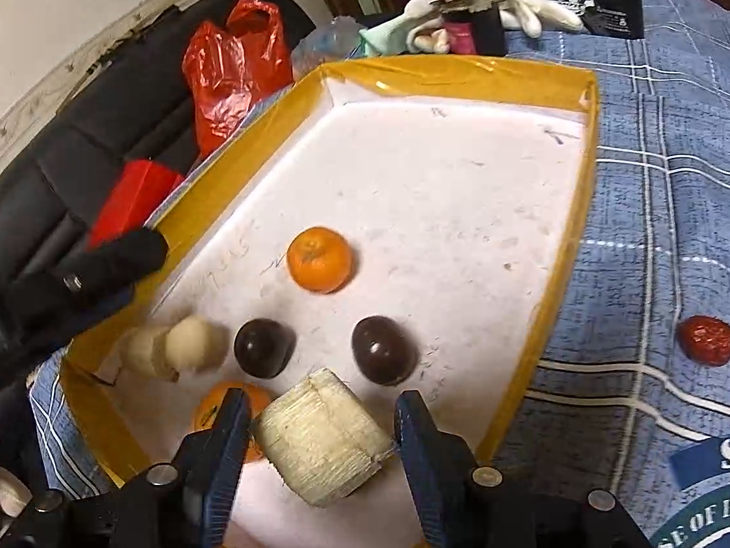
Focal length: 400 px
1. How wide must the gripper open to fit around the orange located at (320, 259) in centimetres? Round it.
3
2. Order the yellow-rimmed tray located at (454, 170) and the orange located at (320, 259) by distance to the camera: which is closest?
orange
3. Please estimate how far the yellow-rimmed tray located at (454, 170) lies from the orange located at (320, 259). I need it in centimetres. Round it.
10
